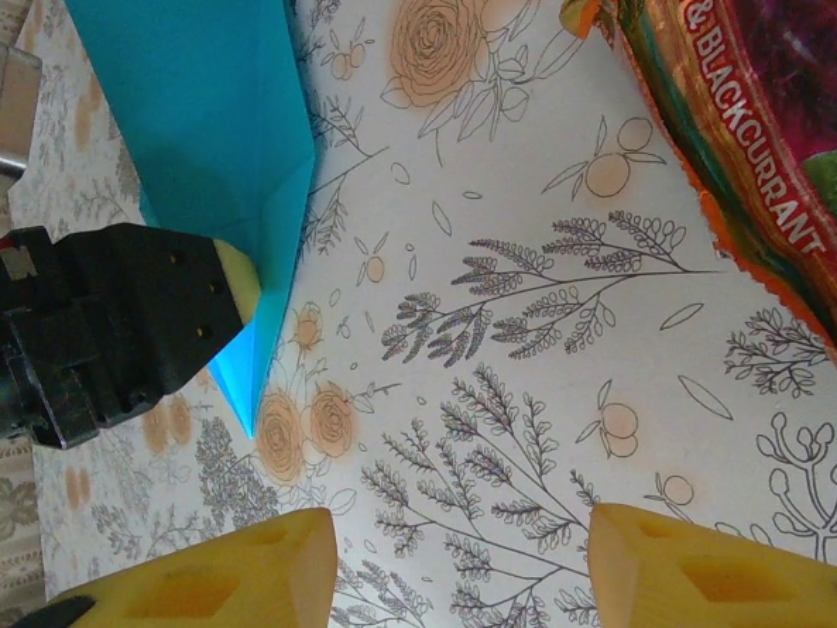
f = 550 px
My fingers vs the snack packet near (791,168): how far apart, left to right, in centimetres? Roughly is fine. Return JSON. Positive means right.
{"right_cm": 5}

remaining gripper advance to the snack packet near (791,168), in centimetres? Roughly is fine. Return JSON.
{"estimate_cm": 2}

